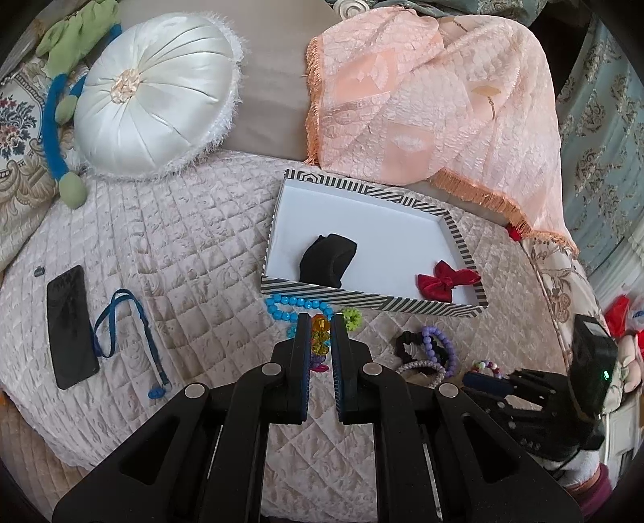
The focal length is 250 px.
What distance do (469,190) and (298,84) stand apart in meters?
0.457

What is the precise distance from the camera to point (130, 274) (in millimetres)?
242

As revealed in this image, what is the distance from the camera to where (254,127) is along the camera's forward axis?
1.597 feet

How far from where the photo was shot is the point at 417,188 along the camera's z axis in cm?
53.5

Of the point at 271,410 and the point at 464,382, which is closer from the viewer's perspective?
the point at 271,410

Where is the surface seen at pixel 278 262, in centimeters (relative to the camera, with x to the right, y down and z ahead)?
(-5.2, -0.2, 31.9)

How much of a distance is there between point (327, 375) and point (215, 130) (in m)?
0.419

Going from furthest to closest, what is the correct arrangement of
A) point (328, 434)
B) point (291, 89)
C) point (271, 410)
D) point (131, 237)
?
point (291, 89), point (131, 237), point (328, 434), point (271, 410)

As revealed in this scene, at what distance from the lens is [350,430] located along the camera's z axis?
205 millimetres

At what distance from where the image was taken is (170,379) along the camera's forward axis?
18.9cm

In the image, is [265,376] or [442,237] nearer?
[265,376]

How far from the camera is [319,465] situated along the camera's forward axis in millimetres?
180

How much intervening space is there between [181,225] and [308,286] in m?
0.214

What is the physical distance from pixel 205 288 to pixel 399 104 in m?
0.487

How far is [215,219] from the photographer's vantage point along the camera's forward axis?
345 mm

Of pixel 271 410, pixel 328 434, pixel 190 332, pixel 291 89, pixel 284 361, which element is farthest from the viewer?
pixel 291 89

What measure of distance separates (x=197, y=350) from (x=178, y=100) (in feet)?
1.263

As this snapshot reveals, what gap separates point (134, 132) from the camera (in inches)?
11.50

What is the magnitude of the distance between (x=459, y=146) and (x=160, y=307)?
0.598m

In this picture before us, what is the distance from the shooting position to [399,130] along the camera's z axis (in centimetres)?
44.3

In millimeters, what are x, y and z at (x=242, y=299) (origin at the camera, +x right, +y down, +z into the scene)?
(-88, 41, 276)

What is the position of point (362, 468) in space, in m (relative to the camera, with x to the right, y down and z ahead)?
(0.044, 0.204, 0.183)

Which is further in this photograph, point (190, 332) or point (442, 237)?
point (442, 237)
